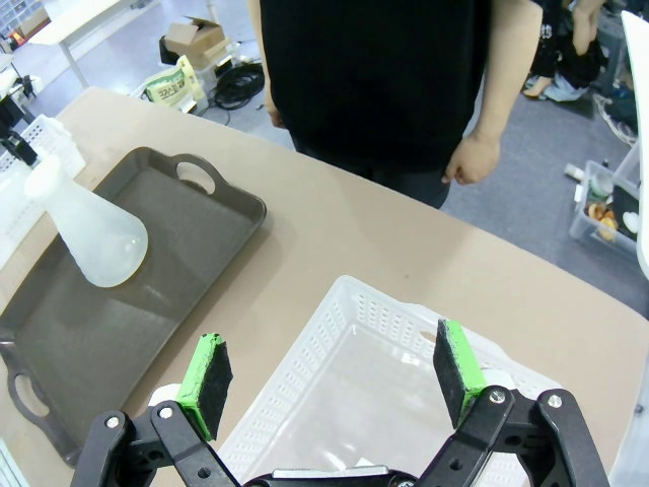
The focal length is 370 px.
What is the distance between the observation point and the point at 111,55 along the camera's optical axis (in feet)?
8.88

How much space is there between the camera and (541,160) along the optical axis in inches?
59.48

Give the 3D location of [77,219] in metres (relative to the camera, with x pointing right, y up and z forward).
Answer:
(-0.263, 0.035, 0.329)

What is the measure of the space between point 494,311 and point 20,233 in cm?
72.6

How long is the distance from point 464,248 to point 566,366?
6.77 inches

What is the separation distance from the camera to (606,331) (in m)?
0.32

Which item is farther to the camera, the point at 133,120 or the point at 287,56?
the point at 133,120

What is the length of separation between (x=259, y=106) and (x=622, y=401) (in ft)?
6.55

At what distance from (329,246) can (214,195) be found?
16.8 cm

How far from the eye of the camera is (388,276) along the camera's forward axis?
1.261 feet

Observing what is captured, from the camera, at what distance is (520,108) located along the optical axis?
1696mm

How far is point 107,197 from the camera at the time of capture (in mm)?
489

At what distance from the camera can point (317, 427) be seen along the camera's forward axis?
317 millimetres

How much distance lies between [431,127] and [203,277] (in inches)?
14.58

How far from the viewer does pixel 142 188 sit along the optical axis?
1.626 feet

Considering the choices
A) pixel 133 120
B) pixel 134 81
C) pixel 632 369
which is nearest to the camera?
pixel 632 369

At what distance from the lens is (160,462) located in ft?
0.28

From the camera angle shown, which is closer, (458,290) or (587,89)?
(458,290)

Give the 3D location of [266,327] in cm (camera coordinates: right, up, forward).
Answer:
(-6.2, -7.7, 37.4)

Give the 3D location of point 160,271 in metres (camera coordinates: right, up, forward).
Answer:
(-0.201, -0.023, 0.419)

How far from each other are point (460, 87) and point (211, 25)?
1.98 meters

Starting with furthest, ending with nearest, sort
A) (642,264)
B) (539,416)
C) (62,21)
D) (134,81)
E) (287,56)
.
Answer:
(134,81) → (62,21) → (287,56) → (642,264) → (539,416)

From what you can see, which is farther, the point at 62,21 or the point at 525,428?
the point at 62,21
